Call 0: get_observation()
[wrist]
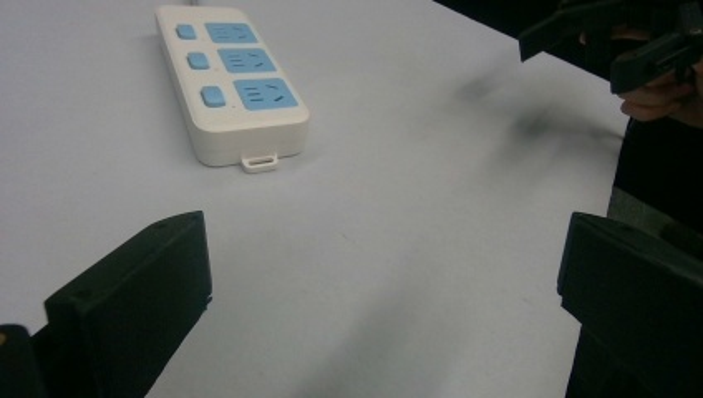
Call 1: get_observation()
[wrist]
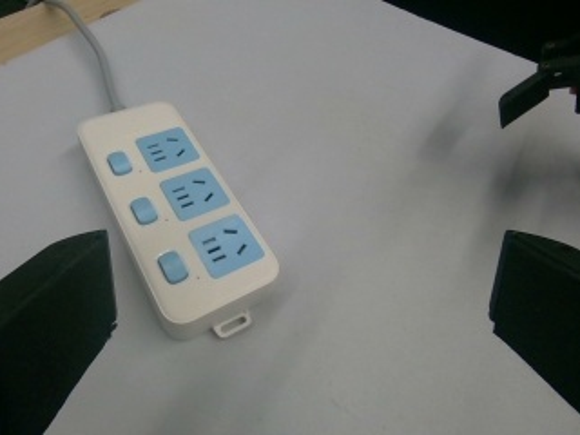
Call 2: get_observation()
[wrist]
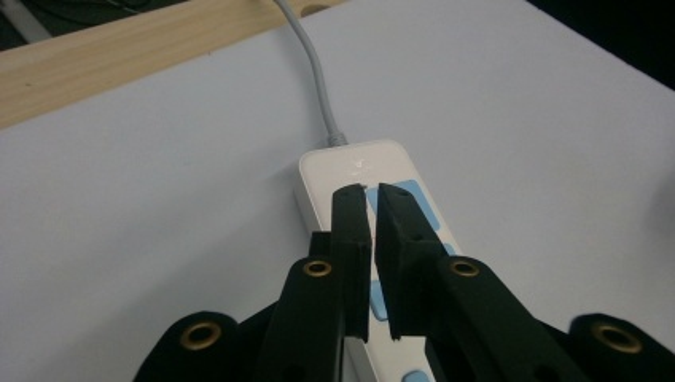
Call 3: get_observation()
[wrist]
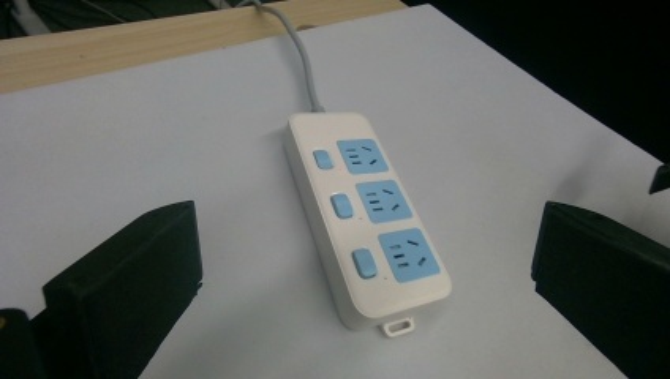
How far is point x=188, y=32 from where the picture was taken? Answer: 37.7 centimeters, roughly.
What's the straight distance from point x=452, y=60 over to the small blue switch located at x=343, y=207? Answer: ~33.9 centimeters
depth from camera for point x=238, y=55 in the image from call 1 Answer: Somewhere near 38.5 centimeters.
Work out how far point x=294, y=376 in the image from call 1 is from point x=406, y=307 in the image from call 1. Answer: roughly 8.8 centimeters
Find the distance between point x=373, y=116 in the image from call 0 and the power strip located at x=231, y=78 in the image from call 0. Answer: Around 11.6 centimeters.
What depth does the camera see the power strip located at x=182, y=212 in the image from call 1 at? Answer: I'd estimate 23.1 centimeters.
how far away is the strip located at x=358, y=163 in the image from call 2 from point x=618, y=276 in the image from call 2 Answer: Somewhere around 19.8 centimeters.
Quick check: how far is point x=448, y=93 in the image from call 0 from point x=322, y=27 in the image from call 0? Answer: 15.6 centimeters or so.
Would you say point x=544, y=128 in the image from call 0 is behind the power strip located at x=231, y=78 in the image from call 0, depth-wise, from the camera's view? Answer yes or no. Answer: yes
